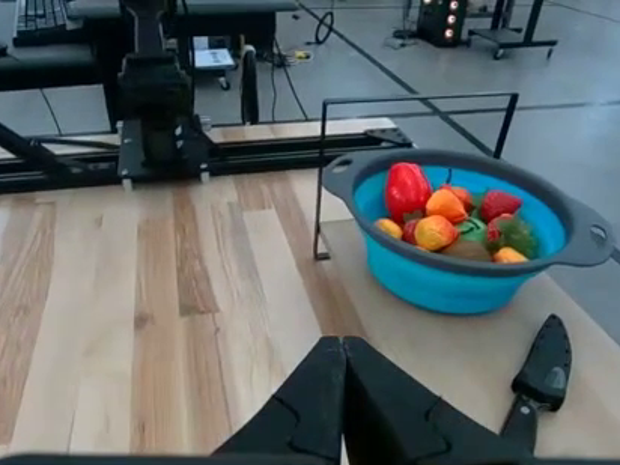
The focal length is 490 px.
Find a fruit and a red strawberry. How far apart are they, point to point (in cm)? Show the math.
Fruit: pixel (407, 185), depth ≈ 46.5 cm
Red strawberry: pixel (500, 203), depth ≈ 45.5 cm
Gap in the image plane ≈ 8.7 cm
Depth gap = 46.5 - 45.5 = 1.0 cm
Distance = √(gap in the image plane² + depth gap²) = √(8.7² + 1.0²) = 8.8 cm
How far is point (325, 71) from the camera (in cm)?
380.3
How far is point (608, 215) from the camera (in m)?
2.320
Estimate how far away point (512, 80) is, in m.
3.801
